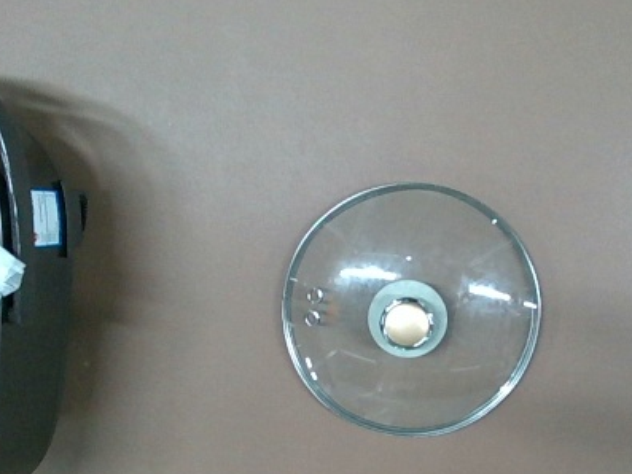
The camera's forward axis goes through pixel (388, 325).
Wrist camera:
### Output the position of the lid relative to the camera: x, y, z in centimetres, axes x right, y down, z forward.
(2.2, -1.2, 52.9)

